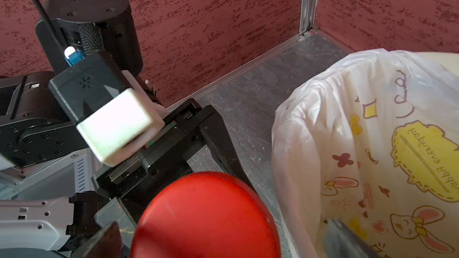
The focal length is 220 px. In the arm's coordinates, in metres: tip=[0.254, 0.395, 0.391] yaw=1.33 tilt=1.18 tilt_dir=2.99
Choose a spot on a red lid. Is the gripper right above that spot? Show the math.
Red lid: at (206, 246)
Where the gripper would land: (221, 236)
Offset right in the picture: about -0.005 m
Offset up in the picture: about -0.004 m
Picture right, in the arm's axes = (cos(yaw), sin(yaw)) = (cos(1.33), sin(1.33)) = (0.238, 0.971)
Picture up, in the arm's axes = (-sin(yaw), cos(yaw)) = (-0.971, 0.238)
Move = offset right * picture right + offset up * picture up = -0.005 * (0.238, 0.971) + (-0.004) * (-0.971, 0.238) = (0.003, -0.006) m
Target = tip + move = (0.254, 0.395) + (0.003, -0.006) = (0.257, 0.389) m
Distance to move = sqrt(0.003^2 + (-0.006)^2) = 0.007 m
Lined up (within 0.02 m)? 0.007 < 0.02, so yes
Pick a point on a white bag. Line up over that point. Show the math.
White bag: at (402, 154)
Where the gripper would land: (221, 236)
Offset right in the picture: about 0.191 m
Offset up in the picture: about 0.117 m
Picture right, in the arm's axes = (cos(yaw), sin(yaw)) = (cos(1.33), sin(1.33)) = (0.238, 0.971)
Picture up, in the arm's axes = (-sin(yaw), cos(yaw)) = (-0.971, 0.238)
Move = offset right * picture right + offset up * picture up = 0.191 * (0.238, 0.971) + 0.117 * (-0.971, 0.238) = (-0.068, 0.213) m
Target = tip + move = (0.254, 0.395) + (-0.068, 0.213) = (0.186, 0.608) m
Distance to move = sqrt((-0.068)^2 + 0.213^2) = 0.224 m
Lined up already (within 0.02 m)? 0.224 >= 0.02, so no
